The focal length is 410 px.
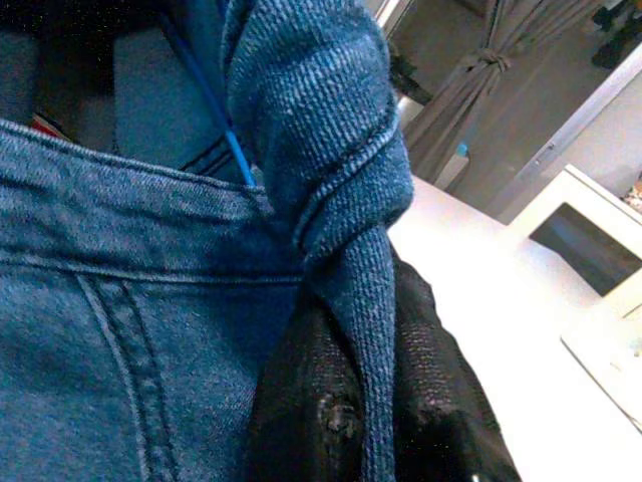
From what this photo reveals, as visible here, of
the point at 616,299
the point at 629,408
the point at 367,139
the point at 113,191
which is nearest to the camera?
the point at 367,139

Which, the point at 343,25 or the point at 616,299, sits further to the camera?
the point at 616,299

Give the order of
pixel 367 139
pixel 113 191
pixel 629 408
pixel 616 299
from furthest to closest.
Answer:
pixel 616 299 → pixel 629 408 → pixel 113 191 → pixel 367 139

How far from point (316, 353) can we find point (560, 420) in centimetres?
38.3

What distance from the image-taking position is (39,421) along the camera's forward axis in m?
0.090

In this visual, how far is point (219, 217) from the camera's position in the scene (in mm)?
103

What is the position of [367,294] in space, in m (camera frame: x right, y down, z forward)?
(0.007, 0.009, 0.063)

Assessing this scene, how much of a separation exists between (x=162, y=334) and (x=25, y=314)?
29 mm

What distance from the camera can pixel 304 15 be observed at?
6.5cm

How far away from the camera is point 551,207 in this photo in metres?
1.066

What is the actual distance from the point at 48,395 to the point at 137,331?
0.072 ft

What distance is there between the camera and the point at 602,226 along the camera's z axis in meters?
1.002

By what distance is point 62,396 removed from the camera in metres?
0.091

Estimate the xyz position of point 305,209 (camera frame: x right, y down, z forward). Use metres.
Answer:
(-0.003, -0.005, 0.070)

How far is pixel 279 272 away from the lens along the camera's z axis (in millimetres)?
110

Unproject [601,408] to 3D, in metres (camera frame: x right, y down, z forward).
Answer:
(0.295, 0.179, 0.423)

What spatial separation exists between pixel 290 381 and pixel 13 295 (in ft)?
0.228

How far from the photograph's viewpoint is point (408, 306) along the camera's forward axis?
67 millimetres

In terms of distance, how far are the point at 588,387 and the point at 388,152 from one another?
507 millimetres

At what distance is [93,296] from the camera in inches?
3.74

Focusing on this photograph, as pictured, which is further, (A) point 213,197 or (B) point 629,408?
(B) point 629,408

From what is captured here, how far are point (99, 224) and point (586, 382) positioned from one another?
0.531 metres

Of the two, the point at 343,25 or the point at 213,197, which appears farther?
the point at 213,197
